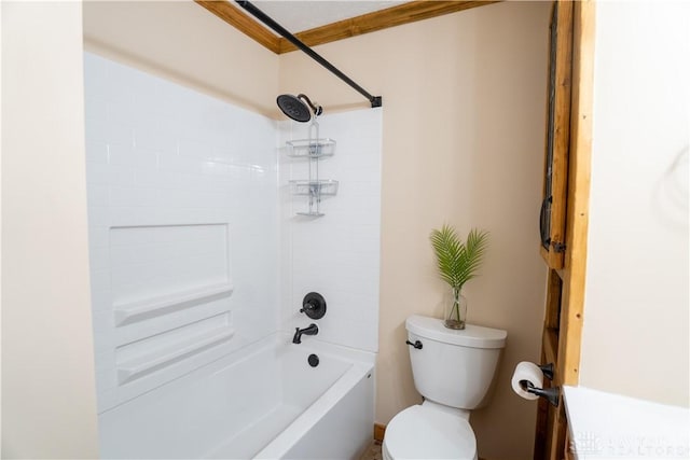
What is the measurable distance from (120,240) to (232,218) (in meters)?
0.59

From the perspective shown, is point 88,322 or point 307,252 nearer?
point 88,322

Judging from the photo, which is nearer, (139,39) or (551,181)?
(551,181)

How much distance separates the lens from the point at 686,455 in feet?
2.22

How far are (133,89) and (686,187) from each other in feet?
6.13

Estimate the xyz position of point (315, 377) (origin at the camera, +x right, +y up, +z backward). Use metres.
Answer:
(-0.18, -0.92, -2.01)

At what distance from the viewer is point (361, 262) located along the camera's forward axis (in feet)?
6.39

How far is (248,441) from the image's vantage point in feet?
5.88

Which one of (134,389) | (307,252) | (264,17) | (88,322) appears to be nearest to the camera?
(88,322)

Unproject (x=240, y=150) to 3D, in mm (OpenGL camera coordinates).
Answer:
(-610, 468, -1895)

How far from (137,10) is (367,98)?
1.15 metres

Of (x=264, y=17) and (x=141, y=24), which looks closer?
(x=264, y=17)

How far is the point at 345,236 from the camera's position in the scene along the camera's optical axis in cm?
198

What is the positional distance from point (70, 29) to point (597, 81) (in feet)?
3.56

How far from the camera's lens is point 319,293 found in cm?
206

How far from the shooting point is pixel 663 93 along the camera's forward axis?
2.51ft

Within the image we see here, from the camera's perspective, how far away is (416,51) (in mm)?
1760

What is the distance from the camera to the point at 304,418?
54.9 inches

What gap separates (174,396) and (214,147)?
127cm

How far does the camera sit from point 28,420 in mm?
427

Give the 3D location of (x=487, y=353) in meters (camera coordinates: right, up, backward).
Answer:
(0.66, -0.58, -1.50)

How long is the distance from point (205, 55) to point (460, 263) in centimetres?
171

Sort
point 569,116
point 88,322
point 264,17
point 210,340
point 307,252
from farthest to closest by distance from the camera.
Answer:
point 307,252
point 210,340
point 264,17
point 569,116
point 88,322
